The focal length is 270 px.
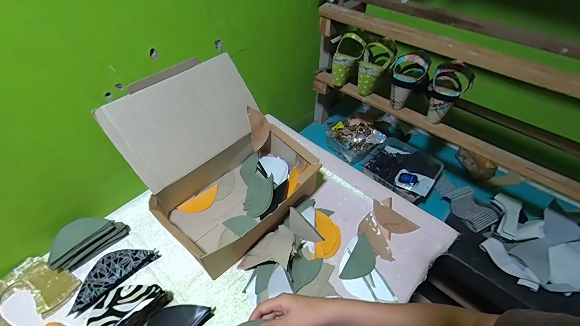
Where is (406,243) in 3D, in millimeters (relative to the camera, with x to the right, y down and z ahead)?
(254, 176, 583)

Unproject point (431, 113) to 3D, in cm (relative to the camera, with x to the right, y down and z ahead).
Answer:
(35.0, -12.4, 66.2)

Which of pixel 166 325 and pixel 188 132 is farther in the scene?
pixel 188 132

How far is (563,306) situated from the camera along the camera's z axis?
59.2 cm

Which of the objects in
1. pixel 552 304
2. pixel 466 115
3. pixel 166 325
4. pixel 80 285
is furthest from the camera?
pixel 466 115

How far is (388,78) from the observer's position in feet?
2.38

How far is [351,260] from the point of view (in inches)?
22.12

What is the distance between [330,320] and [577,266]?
0.63 meters

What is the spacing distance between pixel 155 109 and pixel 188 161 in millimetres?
123

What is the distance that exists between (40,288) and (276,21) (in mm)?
793

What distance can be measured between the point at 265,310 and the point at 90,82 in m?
0.49

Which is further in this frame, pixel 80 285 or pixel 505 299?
pixel 505 299

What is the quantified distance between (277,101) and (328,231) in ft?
1.49

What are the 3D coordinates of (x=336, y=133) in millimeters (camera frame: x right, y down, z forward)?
(160, -100, 910)

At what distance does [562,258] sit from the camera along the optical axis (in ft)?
2.01

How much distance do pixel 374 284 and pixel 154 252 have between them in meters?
0.46

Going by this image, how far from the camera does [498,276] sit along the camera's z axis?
64.8 cm

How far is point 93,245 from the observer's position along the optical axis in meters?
0.56

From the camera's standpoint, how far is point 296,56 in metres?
0.83

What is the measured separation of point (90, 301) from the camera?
485 mm

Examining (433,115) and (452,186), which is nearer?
(433,115)

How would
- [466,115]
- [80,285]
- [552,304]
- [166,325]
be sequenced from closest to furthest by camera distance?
[166,325] → [80,285] → [552,304] → [466,115]

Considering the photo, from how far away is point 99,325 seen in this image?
413 mm
